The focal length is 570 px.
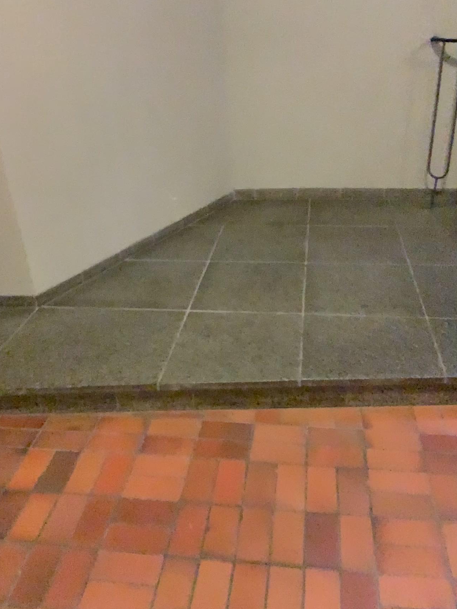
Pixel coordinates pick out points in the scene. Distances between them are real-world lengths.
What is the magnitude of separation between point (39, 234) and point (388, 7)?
8.29 ft

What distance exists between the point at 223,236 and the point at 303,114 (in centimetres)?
109

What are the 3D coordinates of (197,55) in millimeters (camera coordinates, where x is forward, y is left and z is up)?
(3494, 192, 1516)

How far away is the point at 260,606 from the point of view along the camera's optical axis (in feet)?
5.00

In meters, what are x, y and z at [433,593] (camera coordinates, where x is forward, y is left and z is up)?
(1.54, -0.56, -0.78)

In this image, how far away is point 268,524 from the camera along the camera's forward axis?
1766mm

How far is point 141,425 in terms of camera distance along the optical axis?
2.21m

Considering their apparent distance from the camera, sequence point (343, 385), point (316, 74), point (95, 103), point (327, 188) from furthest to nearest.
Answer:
point (327, 188)
point (316, 74)
point (95, 103)
point (343, 385)

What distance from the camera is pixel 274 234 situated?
138 inches

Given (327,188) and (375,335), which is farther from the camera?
(327,188)

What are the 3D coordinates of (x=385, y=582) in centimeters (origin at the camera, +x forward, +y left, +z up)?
(157, -44, -77)

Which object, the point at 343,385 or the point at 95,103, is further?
the point at 95,103

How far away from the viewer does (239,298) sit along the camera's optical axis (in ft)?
9.12

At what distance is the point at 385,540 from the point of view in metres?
1.69

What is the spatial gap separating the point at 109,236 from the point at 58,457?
1421mm

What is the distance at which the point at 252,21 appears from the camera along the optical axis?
365 centimetres

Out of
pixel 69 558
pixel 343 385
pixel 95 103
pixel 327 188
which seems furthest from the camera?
pixel 327 188

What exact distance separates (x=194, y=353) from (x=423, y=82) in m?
2.52

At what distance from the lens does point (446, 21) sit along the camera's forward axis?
11.5ft

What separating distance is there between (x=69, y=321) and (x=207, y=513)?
3.99 ft

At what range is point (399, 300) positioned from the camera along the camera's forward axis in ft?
8.76

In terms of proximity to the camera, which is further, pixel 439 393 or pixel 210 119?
pixel 210 119

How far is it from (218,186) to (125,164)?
1.03 m
